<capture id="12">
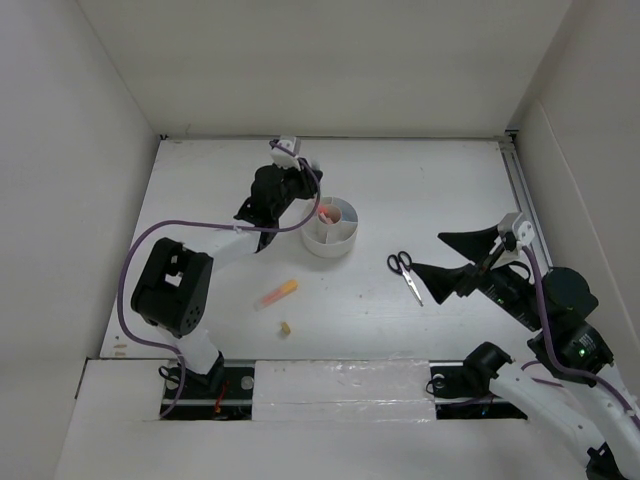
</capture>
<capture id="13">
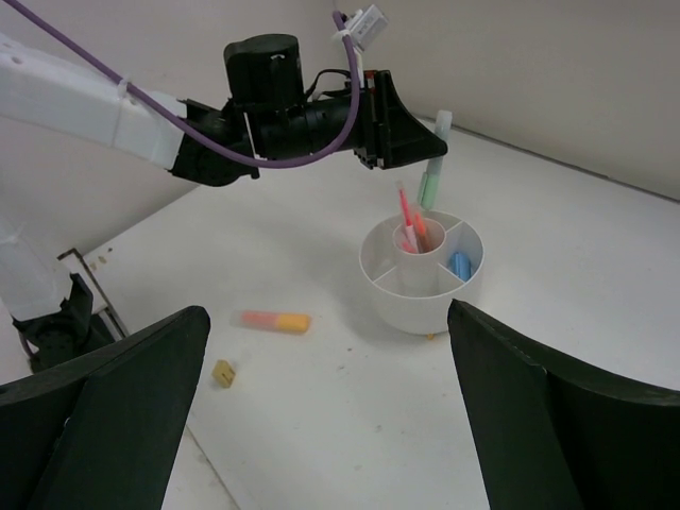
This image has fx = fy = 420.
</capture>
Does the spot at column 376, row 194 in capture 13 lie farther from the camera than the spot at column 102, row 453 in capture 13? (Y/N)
Y
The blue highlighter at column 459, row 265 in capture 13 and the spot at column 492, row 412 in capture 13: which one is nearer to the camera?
the spot at column 492, row 412 in capture 13
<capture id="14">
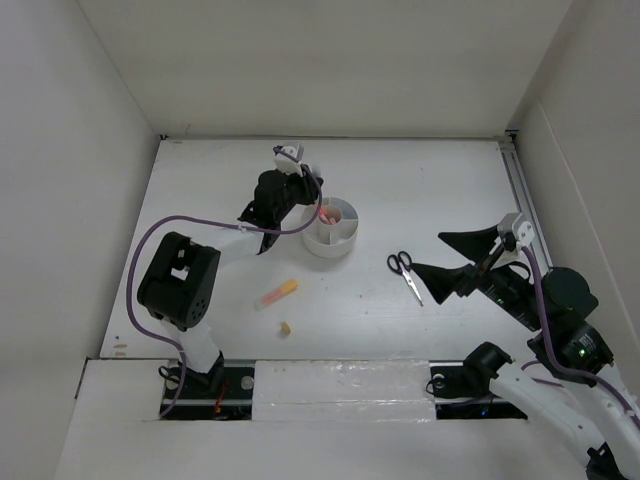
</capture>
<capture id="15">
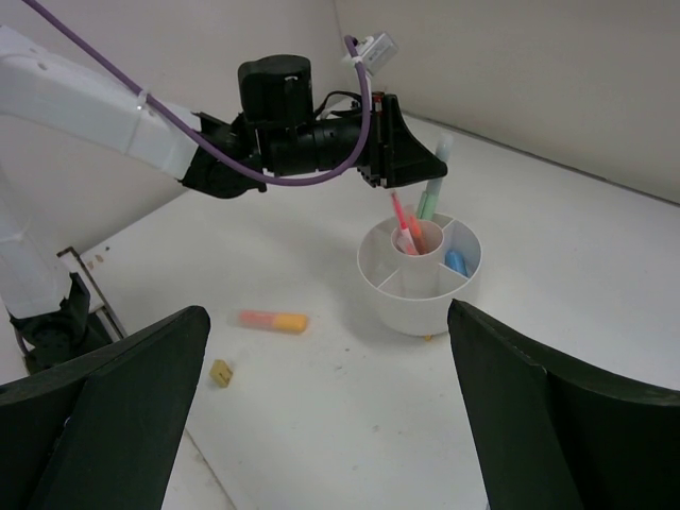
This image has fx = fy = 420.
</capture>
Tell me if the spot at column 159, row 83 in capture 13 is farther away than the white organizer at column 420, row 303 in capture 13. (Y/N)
Y
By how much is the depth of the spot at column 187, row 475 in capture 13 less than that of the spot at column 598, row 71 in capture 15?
0.141m
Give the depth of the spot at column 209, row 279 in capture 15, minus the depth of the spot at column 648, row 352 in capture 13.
0.207m
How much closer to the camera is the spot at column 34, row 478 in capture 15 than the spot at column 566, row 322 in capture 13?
0.439m
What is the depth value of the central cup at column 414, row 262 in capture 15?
0.478m
